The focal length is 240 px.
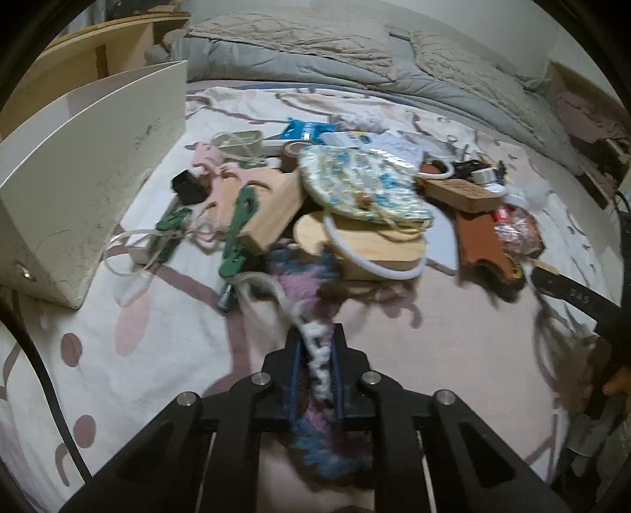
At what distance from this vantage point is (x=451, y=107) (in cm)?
59.1

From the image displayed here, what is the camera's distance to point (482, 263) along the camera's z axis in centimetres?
15.4

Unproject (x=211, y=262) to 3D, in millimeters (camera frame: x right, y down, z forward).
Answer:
(-68, -6, 155)

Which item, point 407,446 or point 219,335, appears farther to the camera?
point 219,335

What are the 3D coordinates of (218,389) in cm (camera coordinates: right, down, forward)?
(-4.9, 6.1, 10.8)

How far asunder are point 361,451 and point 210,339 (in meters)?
0.097

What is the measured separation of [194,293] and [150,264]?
4.1cm

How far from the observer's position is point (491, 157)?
36.7 centimetres

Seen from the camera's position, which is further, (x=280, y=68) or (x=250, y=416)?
(x=280, y=68)

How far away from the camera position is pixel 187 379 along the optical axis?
108 mm

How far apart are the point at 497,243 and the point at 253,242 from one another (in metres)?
0.200

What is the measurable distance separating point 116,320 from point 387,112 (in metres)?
0.470

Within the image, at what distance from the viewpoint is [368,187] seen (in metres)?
0.180

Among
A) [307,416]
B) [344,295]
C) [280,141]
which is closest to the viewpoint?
[307,416]

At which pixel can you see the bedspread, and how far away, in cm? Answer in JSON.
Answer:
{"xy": [454, 336], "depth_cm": 13.8}

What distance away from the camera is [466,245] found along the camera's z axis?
6.47 inches

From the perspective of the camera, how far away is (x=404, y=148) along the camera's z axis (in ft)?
0.795

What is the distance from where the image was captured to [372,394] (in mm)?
72
